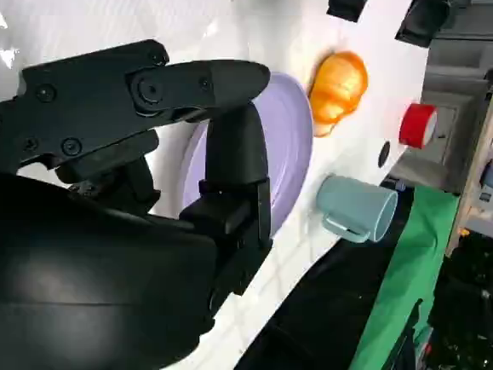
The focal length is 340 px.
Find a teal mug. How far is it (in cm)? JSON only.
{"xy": [358, 208], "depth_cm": 45.7}
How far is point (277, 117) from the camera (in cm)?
35.1
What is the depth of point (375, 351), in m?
0.773
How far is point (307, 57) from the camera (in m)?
0.370
